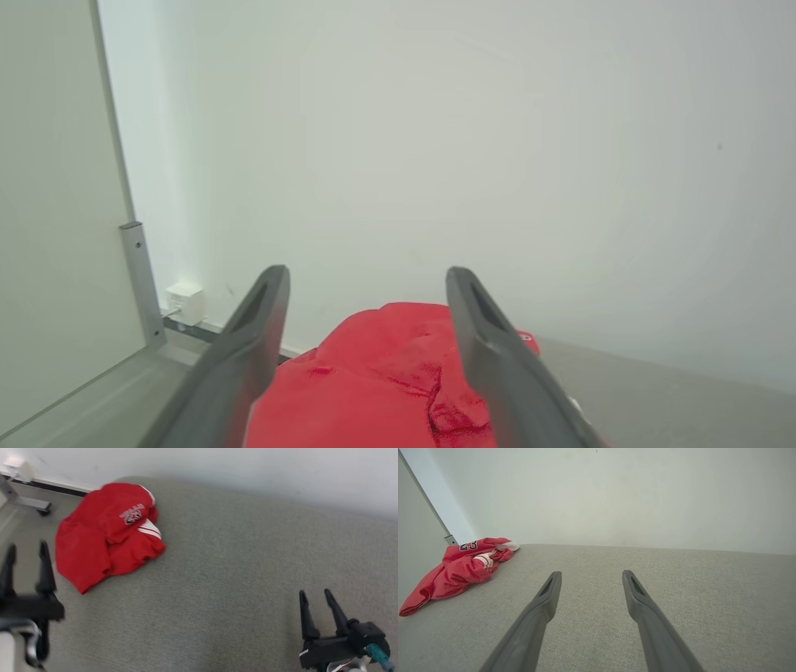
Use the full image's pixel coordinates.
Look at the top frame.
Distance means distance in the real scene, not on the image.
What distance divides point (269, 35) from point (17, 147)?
1.523 ft

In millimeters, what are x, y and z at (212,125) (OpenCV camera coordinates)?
(-383, -206, 792)

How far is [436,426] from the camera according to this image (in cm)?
27.6

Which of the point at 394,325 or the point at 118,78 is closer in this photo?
the point at 394,325

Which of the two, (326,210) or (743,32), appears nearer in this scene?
(743,32)

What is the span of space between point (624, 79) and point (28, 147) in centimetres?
92.0

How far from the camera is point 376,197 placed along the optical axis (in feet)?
2.354

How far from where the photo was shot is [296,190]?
76.7 cm

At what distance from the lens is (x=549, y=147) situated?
621 millimetres

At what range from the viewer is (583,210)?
0.622m

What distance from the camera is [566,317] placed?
659mm

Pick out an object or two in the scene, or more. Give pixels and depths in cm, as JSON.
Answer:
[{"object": "garment", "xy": [368, 428], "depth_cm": 27.2}]

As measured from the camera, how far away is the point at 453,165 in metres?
0.668

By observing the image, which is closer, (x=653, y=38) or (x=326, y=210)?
(x=653, y=38)

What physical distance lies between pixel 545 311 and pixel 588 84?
347mm

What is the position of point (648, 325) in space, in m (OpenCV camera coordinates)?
(0.382, 0.155, 0.622)

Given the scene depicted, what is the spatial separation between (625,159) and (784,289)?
0.278 meters

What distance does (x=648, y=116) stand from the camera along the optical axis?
57.8 centimetres
